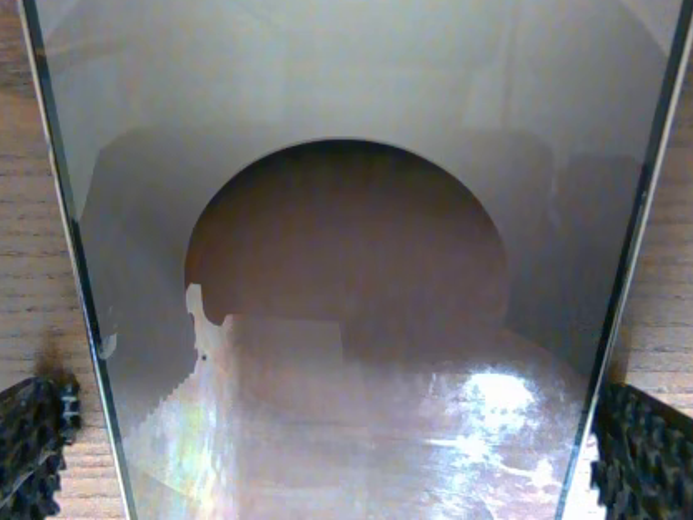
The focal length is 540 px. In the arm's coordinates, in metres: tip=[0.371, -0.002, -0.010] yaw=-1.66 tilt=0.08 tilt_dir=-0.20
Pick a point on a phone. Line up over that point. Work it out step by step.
Phone: at (359, 98)
Going straight down, the gripper lands at: (337, 412)
Error right in the picture ≈ 0.002 m
Error up in the picture ≈ 0.055 m
Picture right, in the arm's axes = (cos(yaw), sin(yaw)) = (cos(-1.66), sin(-1.66)) = (-0.089, -0.996)
Picture up, in the arm's axes = (-sin(yaw), cos(yaw)) = (0.996, -0.089)
Move = error right × picture right + error up × picture up = 0.002 × (-0.089, -0.996) + 0.055 × (0.996, -0.089) = (0.055, -0.007) m
Goal = tip + move = (0.371, -0.002) + (0.055, -0.007) = (0.426, -0.009) m
Length of the move = √(0.055² + (-0.007)²) = 0.055 m
Lined up to begin with (within 0.02 m)? 0.055 ≥ 0.02, so no
